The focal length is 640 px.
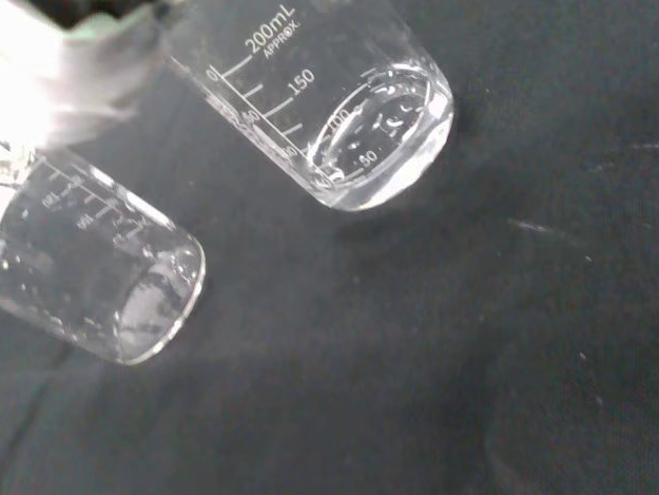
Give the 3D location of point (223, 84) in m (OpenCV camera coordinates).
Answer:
(-0.031, -0.048, 0.190)

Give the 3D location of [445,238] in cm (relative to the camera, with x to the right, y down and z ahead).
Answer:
(3.5, -0.3, 19.4)

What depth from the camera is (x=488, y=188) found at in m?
0.194

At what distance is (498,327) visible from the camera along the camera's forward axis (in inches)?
6.49

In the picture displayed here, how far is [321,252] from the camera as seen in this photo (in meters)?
0.230

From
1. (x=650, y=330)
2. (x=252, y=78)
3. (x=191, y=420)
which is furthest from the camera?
(x=191, y=420)

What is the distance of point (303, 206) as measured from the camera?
254 millimetres

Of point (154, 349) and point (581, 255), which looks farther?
point (154, 349)

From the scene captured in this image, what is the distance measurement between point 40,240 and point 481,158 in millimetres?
156

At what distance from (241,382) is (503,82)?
13.4 cm

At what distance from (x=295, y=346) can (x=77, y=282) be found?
9.2cm

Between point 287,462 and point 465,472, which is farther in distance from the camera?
point 287,462

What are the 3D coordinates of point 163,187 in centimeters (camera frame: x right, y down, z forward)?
(-9.1, -3.3, 35.5)

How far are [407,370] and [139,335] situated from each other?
13.2 cm

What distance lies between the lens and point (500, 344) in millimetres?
162

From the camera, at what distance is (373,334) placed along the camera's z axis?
0.630 feet

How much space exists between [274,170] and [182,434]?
11.9 centimetres

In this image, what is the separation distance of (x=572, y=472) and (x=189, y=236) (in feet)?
0.630

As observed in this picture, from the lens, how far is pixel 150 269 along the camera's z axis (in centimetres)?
26.4

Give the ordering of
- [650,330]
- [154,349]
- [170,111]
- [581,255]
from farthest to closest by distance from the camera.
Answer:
[170,111]
[154,349]
[581,255]
[650,330]

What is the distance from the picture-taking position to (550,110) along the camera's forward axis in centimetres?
19.4

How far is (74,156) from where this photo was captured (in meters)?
0.245

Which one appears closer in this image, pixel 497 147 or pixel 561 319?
pixel 561 319
